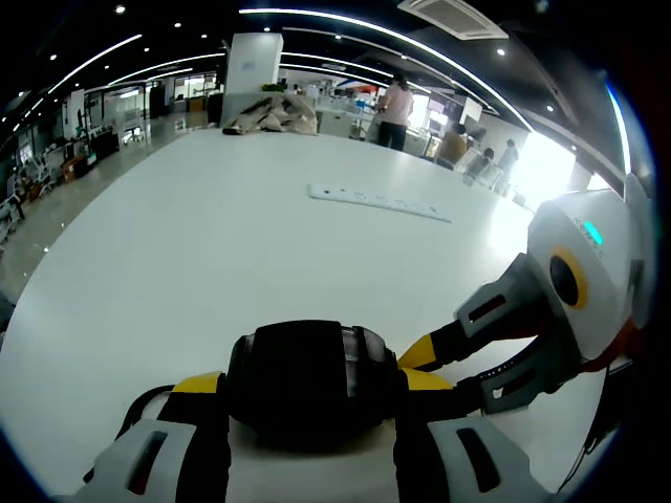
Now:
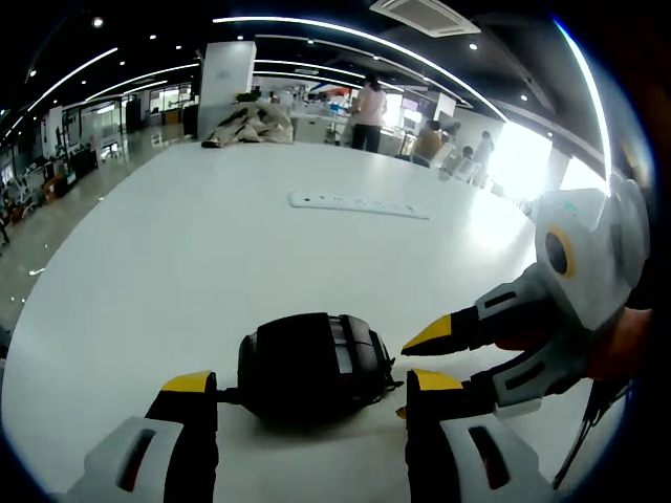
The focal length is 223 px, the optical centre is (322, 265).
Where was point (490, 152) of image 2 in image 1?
[514, 161]
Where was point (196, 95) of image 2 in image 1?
[221, 84]
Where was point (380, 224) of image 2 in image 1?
[400, 224]
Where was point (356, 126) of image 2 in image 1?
[382, 124]
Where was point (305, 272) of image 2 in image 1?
[318, 268]
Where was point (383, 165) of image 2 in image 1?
[406, 163]
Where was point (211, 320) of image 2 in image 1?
[213, 310]
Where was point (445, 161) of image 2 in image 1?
[468, 166]
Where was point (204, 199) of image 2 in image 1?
[221, 185]
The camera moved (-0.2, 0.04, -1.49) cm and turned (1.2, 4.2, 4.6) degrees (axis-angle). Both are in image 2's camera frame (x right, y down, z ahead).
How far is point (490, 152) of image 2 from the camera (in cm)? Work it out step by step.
Same point in image 1: (514, 161)
Lens distortion: too large to triangulate
Depth: about 277.6 cm
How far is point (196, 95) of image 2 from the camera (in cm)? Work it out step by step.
Same point in image 1: (221, 84)
Lens distortion: too large to triangulate
Depth: about 361.5 cm
